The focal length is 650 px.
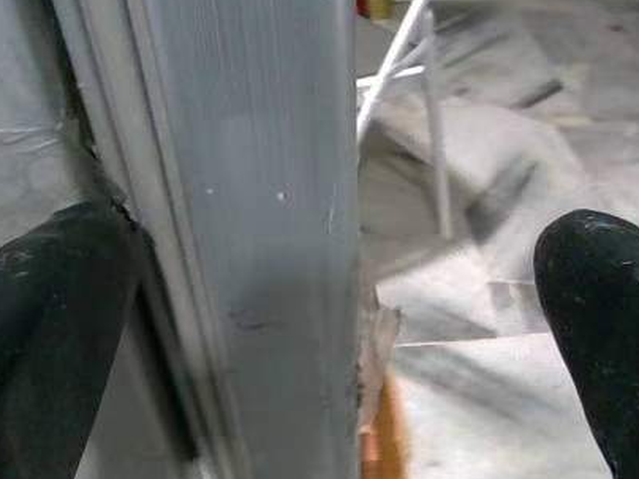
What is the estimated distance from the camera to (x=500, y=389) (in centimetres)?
98.9

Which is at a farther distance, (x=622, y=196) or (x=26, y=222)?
(x=622, y=196)

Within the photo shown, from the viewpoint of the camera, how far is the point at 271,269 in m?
0.12

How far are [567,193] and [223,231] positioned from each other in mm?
1237

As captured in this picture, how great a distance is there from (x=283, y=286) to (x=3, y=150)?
0.187 ft

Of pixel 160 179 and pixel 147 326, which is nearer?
pixel 160 179

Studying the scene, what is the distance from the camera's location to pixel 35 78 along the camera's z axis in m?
0.09

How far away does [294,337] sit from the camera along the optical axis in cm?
14.1

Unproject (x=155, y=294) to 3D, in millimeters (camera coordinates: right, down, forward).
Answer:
(-30, 10, 118)

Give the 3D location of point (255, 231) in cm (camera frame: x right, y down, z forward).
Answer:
(-1.1, -0.1, 11.5)

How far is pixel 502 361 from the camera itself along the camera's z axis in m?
1.01

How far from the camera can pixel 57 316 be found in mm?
72

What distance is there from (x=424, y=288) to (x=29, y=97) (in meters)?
1.02

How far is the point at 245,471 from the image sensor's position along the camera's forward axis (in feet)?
0.57

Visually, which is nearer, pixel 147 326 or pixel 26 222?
pixel 26 222

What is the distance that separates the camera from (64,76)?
93 mm

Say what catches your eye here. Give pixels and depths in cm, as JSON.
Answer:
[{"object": "fridge door", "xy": [249, 146], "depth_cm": 10.2}]

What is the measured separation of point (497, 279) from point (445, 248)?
0.10 meters
